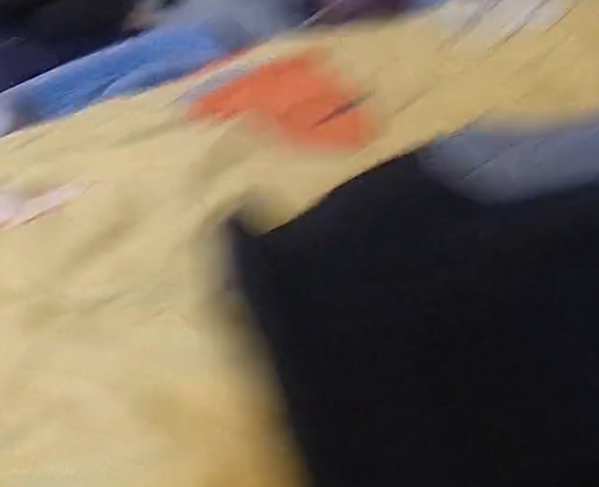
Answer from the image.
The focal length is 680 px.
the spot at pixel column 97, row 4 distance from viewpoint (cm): 135
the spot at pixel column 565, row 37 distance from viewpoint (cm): 38
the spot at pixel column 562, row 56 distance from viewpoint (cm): 36
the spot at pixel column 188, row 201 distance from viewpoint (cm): 31
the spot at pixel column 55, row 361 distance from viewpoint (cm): 23
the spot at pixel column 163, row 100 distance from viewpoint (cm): 45
